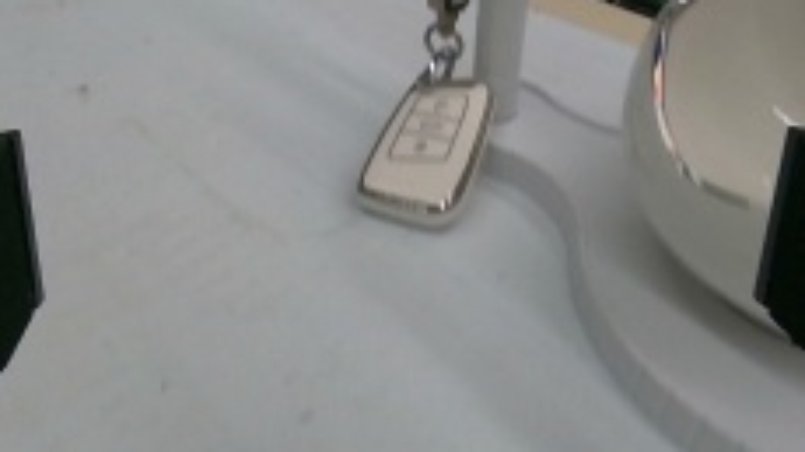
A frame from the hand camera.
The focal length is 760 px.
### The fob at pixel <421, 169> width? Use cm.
A gripper closing on the fob at pixel <421, 169> needs an opening of about 4.3 centimetres.

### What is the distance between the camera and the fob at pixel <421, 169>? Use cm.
From where the picture was taken, the fob at pixel <421, 169> is about 29.9 centimetres away.

